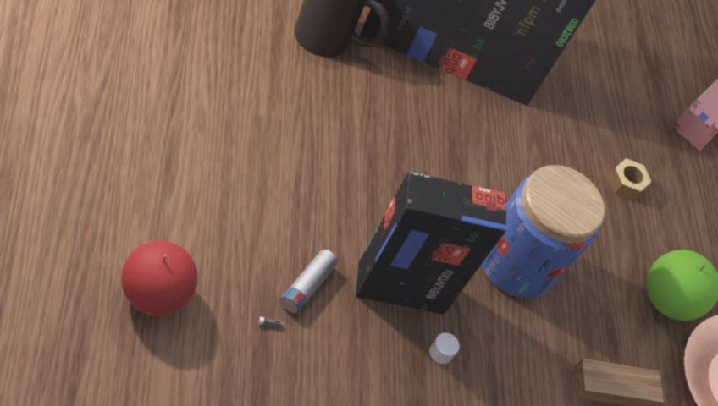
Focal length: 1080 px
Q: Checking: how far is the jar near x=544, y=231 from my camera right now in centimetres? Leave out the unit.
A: 101.1
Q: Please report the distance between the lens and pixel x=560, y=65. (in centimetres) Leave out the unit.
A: 130.6
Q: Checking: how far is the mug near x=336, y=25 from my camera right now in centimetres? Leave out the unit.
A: 116.7
